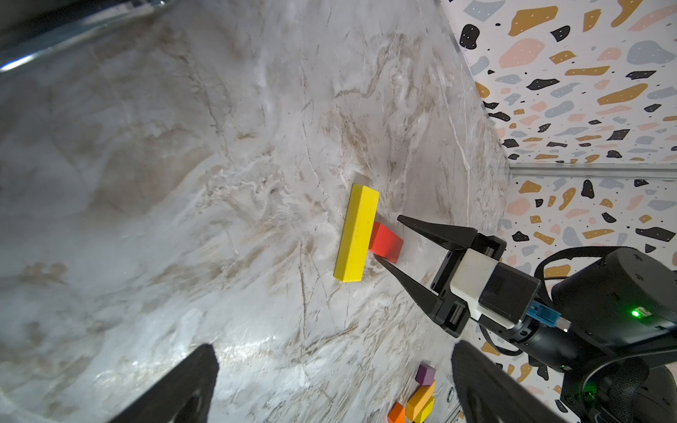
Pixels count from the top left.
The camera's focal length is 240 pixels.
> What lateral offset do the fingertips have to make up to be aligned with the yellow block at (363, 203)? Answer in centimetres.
right: 2.8 cm
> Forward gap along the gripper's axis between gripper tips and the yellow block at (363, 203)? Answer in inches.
5.9 in
